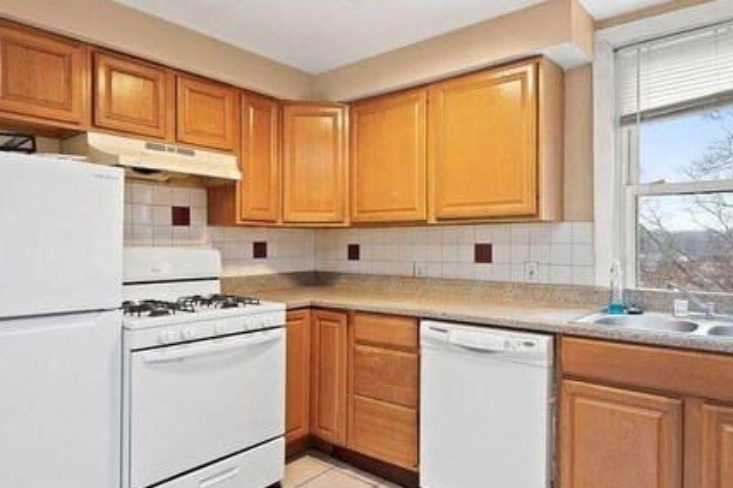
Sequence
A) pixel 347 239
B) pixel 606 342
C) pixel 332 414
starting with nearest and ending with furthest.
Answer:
1. pixel 606 342
2. pixel 332 414
3. pixel 347 239

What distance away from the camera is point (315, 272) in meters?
3.64

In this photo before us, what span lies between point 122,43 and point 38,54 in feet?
1.13

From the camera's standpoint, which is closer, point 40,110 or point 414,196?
point 40,110

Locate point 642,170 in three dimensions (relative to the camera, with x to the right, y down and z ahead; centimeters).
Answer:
(138, -36, 235)

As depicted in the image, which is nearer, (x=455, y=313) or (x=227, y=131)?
(x=455, y=313)

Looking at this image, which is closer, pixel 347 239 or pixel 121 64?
pixel 121 64

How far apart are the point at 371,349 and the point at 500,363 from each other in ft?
2.44

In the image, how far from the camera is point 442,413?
2225 mm

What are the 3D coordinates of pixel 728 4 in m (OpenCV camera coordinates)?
(1.57, -1.04, 2.00)

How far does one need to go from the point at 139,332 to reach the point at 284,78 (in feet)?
5.91

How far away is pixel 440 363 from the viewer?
2.23 meters

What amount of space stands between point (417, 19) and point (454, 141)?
643 millimetres

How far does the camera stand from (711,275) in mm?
2150

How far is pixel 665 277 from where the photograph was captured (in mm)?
2284

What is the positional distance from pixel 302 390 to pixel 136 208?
135 cm

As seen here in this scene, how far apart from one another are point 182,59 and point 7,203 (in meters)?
1.20

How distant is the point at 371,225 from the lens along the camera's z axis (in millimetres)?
3236

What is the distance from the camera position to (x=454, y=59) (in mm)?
2512

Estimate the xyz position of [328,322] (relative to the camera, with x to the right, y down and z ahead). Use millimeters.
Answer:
(-202, 428, 2717)

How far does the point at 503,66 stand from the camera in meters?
2.41

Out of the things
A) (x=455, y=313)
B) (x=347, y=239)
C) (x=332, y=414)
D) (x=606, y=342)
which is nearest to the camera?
(x=606, y=342)

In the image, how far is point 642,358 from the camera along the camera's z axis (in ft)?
5.62
